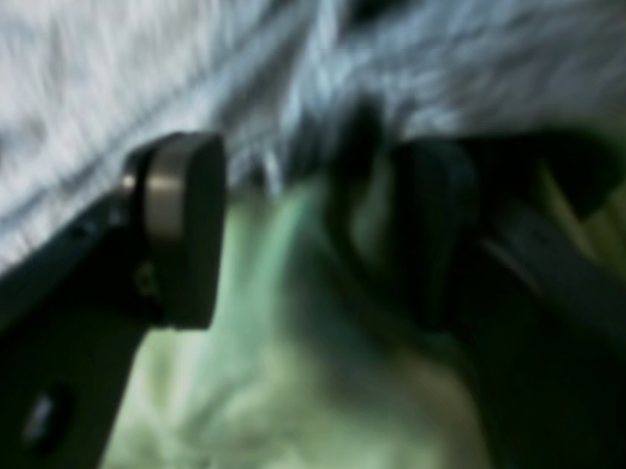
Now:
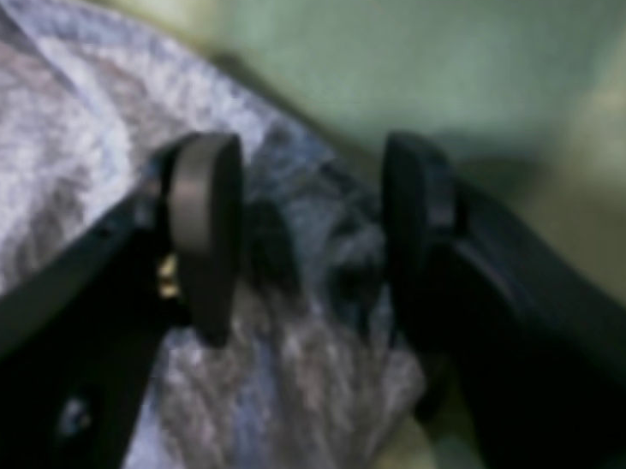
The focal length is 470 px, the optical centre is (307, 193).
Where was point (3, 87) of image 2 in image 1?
hidden
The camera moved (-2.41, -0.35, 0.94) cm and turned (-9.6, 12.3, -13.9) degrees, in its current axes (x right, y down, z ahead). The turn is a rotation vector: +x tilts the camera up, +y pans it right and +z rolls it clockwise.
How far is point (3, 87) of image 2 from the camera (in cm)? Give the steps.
In image 1: hidden, so can't triangulate
Estimated depth ≈ 13.9 cm
